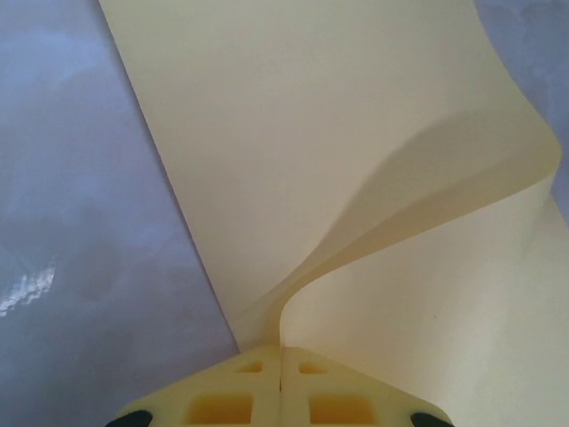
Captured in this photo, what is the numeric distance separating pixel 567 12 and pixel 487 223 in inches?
2.93

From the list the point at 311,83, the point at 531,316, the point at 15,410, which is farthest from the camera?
the point at 531,316

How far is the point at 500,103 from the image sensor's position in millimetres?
122

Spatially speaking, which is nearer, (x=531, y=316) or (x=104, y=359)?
(x=104, y=359)

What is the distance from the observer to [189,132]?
90mm

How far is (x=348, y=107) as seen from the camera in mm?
104

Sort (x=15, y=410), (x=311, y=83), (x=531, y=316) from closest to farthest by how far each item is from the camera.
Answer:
(x=15, y=410) < (x=311, y=83) < (x=531, y=316)

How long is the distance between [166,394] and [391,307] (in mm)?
61

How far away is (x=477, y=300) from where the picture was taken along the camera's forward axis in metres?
0.118

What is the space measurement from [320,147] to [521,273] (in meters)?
0.073

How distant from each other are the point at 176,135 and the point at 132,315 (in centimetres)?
3.9

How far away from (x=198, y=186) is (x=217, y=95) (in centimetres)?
2.0

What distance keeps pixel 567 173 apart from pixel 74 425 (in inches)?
5.92

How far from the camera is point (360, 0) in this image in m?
0.105

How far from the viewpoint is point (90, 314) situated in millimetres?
84

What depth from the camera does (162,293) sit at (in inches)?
3.49

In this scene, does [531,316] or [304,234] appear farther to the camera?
[531,316]

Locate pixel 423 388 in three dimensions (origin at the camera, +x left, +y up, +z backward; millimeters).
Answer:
(-37, -46, -111)

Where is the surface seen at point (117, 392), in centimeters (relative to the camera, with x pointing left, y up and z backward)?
(3.4, -3.7, -8.5)

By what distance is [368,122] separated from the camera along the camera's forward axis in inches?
4.19

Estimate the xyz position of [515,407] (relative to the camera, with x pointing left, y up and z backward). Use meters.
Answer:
(-0.068, -0.057, -0.123)

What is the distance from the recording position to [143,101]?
8.6 cm
